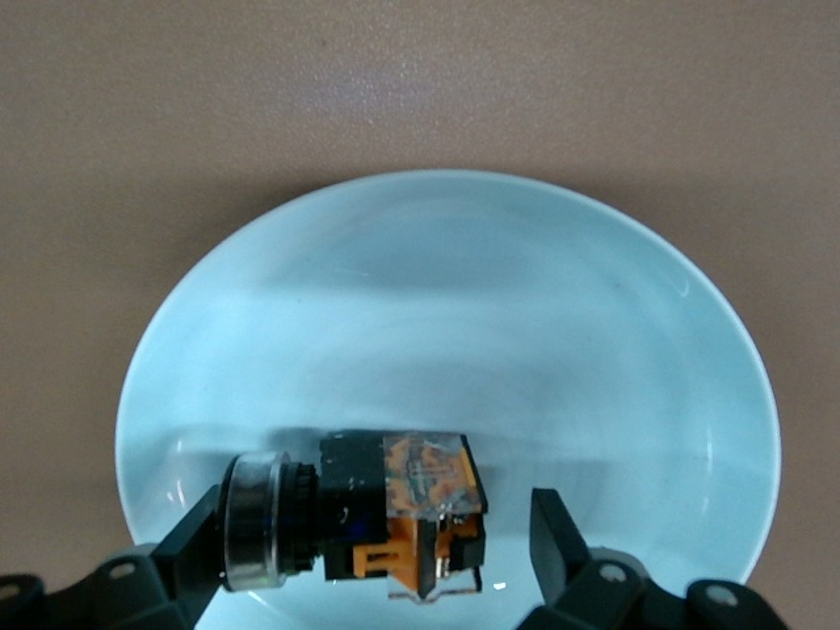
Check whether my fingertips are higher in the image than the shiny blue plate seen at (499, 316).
no
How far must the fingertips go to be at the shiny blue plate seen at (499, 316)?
7.1 centimetres
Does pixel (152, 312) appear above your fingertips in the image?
yes
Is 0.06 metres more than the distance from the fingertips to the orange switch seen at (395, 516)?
yes
